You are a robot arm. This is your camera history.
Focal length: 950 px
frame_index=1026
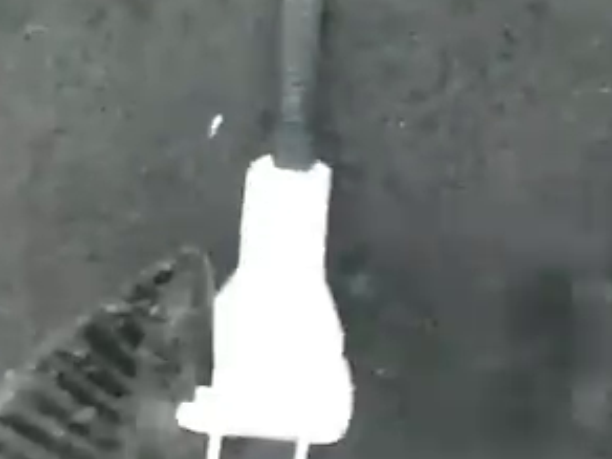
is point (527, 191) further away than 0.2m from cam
no
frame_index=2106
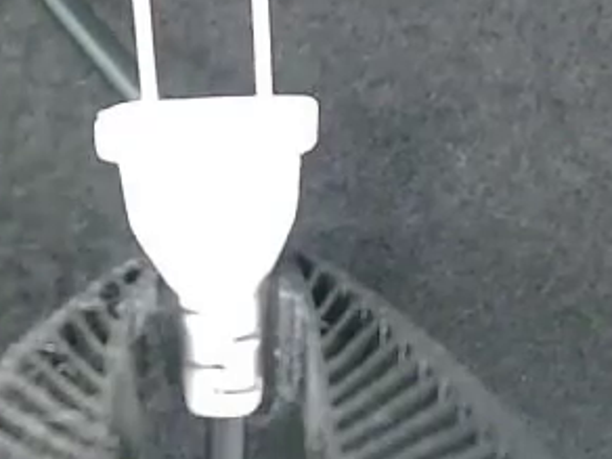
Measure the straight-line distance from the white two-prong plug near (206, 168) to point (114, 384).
around 0.03m
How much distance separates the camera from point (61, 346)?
around 0.11m
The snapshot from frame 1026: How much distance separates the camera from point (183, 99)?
around 0.13m
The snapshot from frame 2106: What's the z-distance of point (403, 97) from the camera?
around 0.16m
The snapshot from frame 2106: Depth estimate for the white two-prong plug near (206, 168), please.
around 0.11m
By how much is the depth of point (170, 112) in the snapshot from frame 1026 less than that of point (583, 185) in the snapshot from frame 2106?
0.03m
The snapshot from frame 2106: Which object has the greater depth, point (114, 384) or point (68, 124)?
point (68, 124)
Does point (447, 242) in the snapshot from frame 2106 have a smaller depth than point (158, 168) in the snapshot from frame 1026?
no
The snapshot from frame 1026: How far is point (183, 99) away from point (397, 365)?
around 0.05m
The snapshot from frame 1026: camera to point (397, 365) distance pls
around 0.15m
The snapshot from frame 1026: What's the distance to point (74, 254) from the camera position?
around 0.14m
